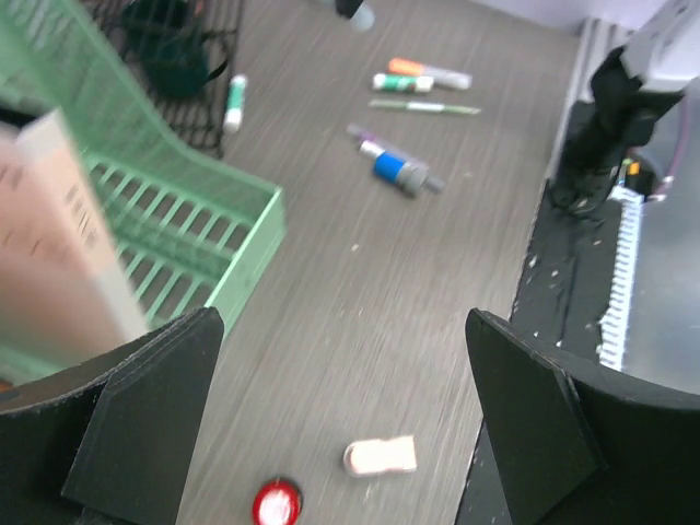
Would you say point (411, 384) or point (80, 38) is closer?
point (80, 38)

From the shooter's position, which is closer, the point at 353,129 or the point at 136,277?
the point at 136,277

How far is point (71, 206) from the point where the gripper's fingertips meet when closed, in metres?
0.142

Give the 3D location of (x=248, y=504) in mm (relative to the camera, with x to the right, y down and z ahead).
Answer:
(-91, 214, 379)

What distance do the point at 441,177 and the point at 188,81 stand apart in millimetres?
341

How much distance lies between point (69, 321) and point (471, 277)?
1.277 ft

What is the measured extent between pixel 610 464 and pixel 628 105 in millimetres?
500

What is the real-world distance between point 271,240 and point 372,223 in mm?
125

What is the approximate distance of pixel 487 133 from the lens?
1.926ft

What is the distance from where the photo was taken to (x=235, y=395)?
41.6cm

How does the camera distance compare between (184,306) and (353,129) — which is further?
(353,129)

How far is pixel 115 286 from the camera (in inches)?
9.86

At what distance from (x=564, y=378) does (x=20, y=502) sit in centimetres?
9.4

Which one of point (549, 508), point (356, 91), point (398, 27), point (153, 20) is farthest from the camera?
point (398, 27)

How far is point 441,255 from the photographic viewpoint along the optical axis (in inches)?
19.75

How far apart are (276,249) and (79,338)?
0.220 meters

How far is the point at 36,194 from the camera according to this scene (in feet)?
0.603

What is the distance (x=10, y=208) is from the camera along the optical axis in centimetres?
19.7

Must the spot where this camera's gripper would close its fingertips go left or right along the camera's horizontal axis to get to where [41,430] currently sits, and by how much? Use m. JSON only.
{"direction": "left", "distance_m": 0.043}

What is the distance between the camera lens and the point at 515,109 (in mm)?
612

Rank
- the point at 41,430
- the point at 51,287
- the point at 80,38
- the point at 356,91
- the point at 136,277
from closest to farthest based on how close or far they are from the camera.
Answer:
the point at 41,430 < the point at 51,287 < the point at 80,38 < the point at 136,277 < the point at 356,91

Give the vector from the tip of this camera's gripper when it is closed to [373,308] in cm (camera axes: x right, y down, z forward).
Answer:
(2.8, 3.0, 31.7)

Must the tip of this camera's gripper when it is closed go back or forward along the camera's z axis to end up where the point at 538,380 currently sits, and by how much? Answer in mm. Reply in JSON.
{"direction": "back", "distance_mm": 56}

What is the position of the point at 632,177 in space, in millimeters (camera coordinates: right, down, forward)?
(385, -119, 580)

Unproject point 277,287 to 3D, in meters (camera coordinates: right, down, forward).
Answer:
(-0.080, 0.024, 0.467)

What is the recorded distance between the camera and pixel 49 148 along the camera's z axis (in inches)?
6.83

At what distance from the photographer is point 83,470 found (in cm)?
7.3
